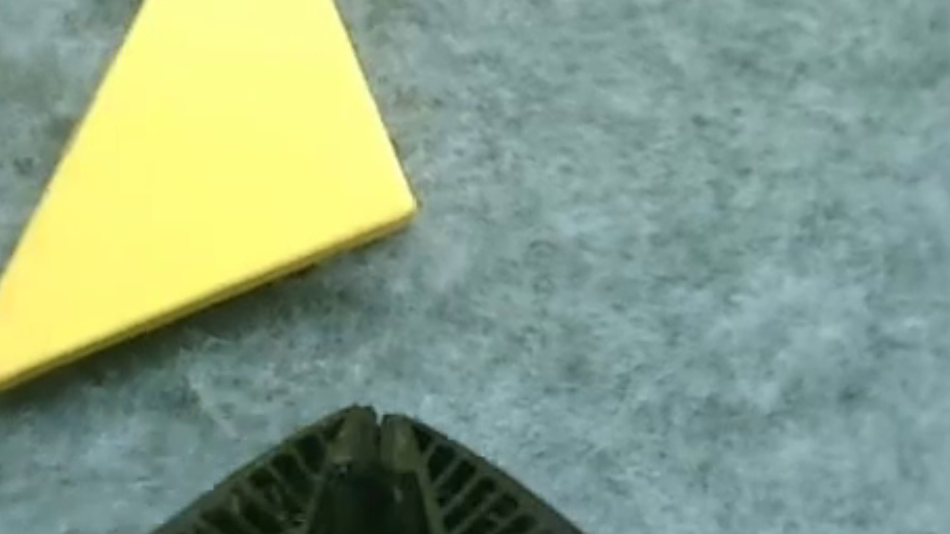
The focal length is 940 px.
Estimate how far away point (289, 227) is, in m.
0.134
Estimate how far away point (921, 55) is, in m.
0.155
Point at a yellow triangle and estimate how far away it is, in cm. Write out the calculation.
Pixel: (231, 160)
Edge pixels: (94, 101), (363, 241)
Apparent size = √((363 − 94)² + (241 − 101)²) = 303 px
True size ≈ 4.3 cm
Depth = focal length × true size / apparent size = 940 × 4.3 / 303 = 13.3 cm
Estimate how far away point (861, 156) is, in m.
0.152
